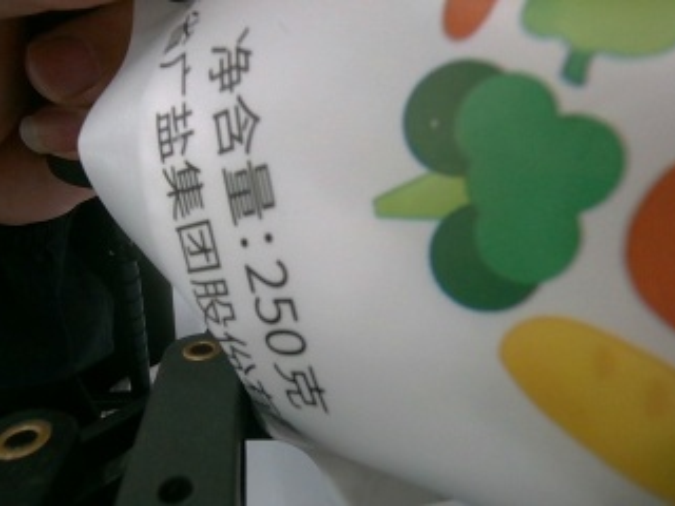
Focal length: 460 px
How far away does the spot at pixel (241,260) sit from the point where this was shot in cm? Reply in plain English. Looks like 7 cm.
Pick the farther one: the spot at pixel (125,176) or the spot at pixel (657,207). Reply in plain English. It would be the spot at pixel (125,176).
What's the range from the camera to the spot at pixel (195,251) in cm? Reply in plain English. I'd say 7 cm.
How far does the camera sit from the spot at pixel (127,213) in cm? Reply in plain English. 8 cm, roughly.
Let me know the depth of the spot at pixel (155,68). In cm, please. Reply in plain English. About 7 cm from the camera.
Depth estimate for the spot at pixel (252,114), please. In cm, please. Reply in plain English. Maybe 6 cm.
